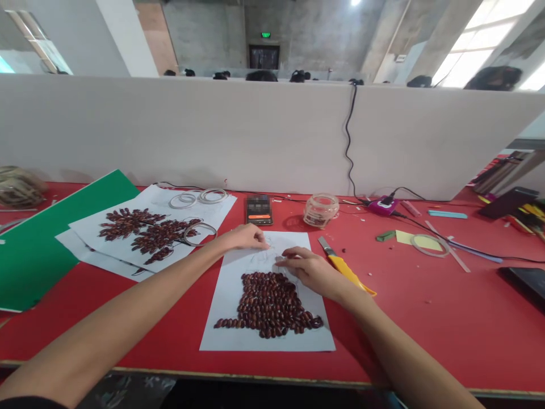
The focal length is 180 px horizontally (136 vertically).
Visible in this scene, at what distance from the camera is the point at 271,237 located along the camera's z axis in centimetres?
47.5

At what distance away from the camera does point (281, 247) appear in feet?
1.485

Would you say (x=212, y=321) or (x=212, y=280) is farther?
(x=212, y=280)

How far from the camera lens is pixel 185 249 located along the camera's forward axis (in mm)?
428

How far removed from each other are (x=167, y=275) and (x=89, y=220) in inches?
13.89

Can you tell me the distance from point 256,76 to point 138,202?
0.878 meters

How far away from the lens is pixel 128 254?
41.0 centimetres

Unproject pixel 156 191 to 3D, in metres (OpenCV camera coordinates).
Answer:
(-0.411, -0.059, 0.617)

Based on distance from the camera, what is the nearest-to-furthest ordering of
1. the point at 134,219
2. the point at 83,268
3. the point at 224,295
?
the point at 224,295 → the point at 83,268 → the point at 134,219

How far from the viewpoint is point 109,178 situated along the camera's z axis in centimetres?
48.4

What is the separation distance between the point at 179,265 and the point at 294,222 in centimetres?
33.4

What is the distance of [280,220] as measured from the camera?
0.534 metres

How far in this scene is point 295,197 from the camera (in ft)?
2.079

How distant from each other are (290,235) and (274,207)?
0.482ft

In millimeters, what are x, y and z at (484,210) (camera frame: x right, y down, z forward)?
(742, 26, 640)

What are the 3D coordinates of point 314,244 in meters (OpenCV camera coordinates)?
(0.109, 0.136, 0.464)

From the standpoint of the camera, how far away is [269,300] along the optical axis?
343mm

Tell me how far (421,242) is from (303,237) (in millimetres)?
318

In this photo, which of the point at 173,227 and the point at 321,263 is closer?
the point at 321,263

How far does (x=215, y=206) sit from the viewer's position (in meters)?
0.576

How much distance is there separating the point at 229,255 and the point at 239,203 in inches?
9.05

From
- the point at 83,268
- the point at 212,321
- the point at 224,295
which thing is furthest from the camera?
the point at 83,268

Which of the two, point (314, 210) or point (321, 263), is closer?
point (321, 263)
